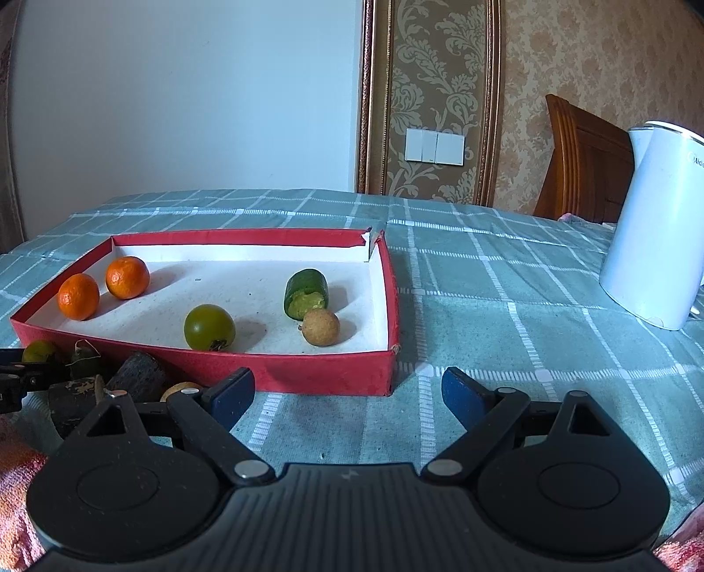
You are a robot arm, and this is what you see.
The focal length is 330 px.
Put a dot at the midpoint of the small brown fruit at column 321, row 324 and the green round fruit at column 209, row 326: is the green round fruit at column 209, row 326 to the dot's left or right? left
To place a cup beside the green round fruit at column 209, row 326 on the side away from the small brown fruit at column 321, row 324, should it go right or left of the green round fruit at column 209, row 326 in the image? left
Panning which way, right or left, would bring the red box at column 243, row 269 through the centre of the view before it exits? left
